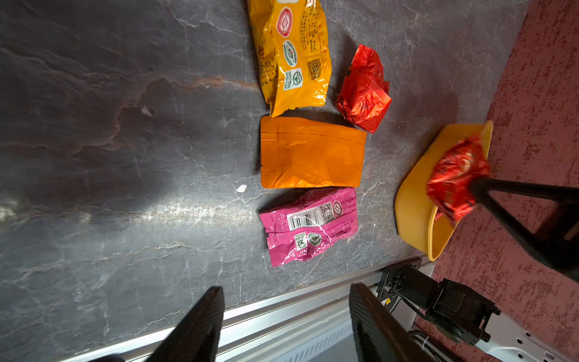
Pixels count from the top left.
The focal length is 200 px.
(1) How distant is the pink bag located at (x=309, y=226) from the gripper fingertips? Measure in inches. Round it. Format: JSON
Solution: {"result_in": 4}
